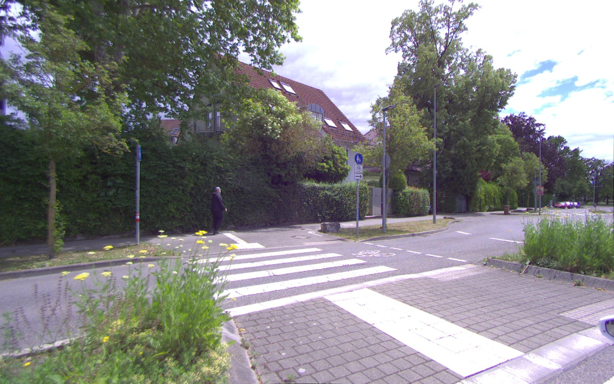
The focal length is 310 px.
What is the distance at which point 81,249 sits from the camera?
8038 millimetres

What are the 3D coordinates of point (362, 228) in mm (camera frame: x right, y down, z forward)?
(2272, 1415, 13506)

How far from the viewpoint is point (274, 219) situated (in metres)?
15.5

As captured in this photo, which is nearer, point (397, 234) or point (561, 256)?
point (561, 256)

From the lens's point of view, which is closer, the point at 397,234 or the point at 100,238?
the point at 100,238

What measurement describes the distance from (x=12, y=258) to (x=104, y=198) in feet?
11.4

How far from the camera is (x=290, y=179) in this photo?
1665cm

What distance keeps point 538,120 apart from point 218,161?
85897 mm

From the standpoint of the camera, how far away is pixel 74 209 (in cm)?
968

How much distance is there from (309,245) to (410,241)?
353 cm

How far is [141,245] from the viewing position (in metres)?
8.60

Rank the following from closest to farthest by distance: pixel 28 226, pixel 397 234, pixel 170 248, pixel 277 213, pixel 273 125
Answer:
1. pixel 170 248
2. pixel 28 226
3. pixel 397 234
4. pixel 273 125
5. pixel 277 213

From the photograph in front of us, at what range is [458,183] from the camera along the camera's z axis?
31444 millimetres

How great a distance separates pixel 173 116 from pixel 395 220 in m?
12.9

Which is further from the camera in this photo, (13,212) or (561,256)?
(13,212)

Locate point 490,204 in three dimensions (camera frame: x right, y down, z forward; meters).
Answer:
(23.58, 1.23, 41.04)

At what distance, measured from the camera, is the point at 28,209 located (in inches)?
349

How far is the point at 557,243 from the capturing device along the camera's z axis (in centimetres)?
650

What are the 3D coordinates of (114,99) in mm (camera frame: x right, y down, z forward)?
(-4435, -2073, 7172)

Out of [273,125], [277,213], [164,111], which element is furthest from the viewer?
[277,213]

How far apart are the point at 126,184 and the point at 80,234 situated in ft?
6.50

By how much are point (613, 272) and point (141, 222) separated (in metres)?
12.6

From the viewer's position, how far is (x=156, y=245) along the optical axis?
8738 millimetres
